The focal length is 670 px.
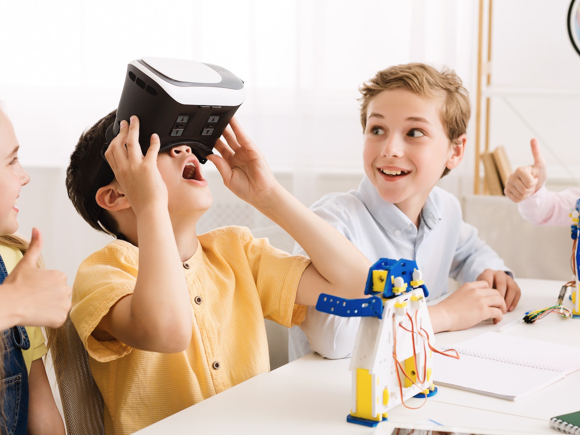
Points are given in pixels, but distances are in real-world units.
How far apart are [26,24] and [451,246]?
86.9 inches

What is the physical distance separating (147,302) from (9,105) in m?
2.40

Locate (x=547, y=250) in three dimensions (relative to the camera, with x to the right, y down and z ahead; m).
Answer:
(0.81, 0.10, 2.09)

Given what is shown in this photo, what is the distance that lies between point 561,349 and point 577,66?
180 centimetres

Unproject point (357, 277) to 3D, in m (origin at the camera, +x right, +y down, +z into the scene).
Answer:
(0.11, 0.10, 1.13)

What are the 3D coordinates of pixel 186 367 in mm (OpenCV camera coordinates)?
(-159, 230, 1030)

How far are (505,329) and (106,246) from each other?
2.36ft

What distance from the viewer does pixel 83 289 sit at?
981 mm

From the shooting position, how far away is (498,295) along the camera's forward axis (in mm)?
1277

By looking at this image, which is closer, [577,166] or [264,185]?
[264,185]

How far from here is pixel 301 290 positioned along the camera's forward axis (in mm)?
1134

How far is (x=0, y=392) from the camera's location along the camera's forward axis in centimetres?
96

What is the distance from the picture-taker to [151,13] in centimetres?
281

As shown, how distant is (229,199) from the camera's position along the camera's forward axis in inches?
112

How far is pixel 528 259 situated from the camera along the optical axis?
2117 mm

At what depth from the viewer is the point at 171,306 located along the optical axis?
0.89 metres

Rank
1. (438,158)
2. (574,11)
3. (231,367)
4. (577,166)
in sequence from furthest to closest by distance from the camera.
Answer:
(577,166), (574,11), (438,158), (231,367)

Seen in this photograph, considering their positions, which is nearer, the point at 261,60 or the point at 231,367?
the point at 231,367

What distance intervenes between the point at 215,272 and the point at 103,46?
2.02m

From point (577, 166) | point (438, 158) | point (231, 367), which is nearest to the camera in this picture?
point (231, 367)

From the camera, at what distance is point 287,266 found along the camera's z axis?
1139mm

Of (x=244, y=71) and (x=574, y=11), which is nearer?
(x=574, y=11)

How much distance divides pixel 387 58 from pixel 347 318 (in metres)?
1.82
